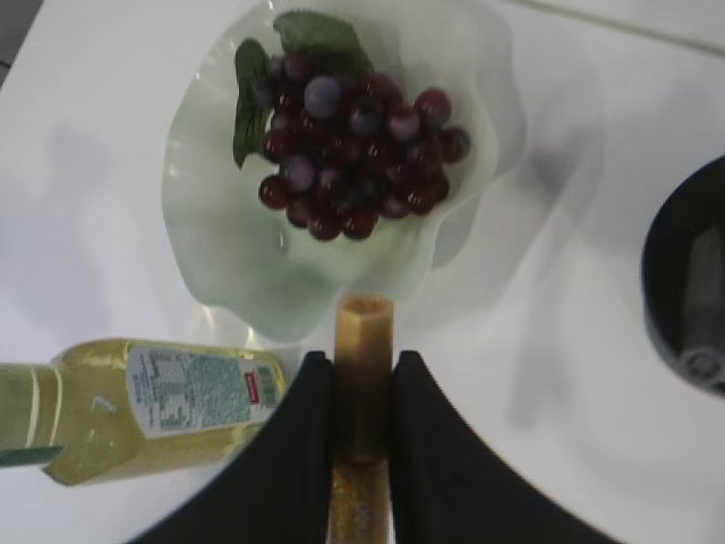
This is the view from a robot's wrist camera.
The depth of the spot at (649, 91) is 29.5 cm.
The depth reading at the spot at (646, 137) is 29.1 cm.
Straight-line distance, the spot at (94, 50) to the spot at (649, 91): 47.8 cm.
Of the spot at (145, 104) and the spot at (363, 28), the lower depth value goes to the spot at (363, 28).
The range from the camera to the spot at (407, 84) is 35.0 cm.
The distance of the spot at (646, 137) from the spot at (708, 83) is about 3.8 cm.
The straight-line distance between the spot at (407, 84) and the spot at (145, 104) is 25.1 cm.
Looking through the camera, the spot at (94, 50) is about 52.7 cm away.
